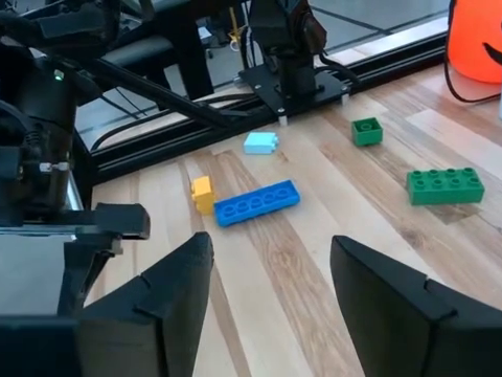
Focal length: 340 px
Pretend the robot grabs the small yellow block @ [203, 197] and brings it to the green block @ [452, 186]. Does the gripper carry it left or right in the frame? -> right
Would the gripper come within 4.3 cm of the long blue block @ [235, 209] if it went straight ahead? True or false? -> False.
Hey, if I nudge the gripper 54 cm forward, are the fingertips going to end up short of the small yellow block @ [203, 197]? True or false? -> False.
